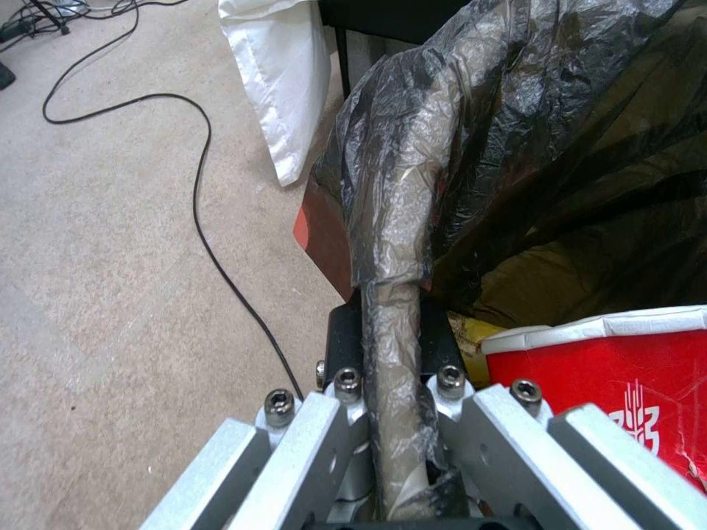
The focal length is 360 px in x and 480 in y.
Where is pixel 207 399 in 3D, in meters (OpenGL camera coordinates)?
(-0.219, -0.153, -0.550)

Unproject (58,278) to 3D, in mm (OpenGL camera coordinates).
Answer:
(-588, -18, -719)

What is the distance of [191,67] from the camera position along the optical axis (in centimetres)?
113.0

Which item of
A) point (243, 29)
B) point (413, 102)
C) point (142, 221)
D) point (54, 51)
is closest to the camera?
point (413, 102)

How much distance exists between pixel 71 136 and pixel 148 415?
31.01 inches

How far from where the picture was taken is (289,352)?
1.884ft

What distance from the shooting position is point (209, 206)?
2.551ft

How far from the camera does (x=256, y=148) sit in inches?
34.15

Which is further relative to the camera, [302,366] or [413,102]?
[302,366]

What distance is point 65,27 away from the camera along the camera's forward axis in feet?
4.641

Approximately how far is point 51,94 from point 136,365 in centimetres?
96.9

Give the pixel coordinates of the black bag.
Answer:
[560,147]

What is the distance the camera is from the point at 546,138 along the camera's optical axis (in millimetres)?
150

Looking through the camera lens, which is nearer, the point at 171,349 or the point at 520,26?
the point at 520,26

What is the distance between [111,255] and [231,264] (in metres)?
0.270

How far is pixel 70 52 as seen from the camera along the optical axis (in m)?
1.295

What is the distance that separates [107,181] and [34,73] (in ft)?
2.330

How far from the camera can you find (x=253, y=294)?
0.643 m
